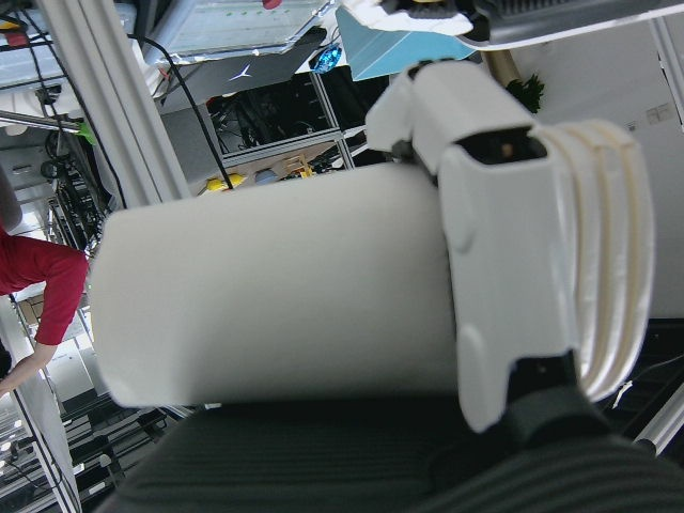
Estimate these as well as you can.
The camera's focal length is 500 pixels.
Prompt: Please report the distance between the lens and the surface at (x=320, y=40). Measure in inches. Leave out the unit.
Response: 41.0

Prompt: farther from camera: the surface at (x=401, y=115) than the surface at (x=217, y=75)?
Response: nope

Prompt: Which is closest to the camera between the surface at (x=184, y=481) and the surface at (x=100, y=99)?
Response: surface at (x=184, y=481)

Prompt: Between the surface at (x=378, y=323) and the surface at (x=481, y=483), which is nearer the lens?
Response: surface at (x=481, y=483)

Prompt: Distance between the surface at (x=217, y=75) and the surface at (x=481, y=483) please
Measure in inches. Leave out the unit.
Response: 43.0

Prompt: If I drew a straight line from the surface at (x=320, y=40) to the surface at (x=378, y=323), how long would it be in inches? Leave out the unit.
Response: 41.4

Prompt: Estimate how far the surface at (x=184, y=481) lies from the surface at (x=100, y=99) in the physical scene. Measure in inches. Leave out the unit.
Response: 17.9

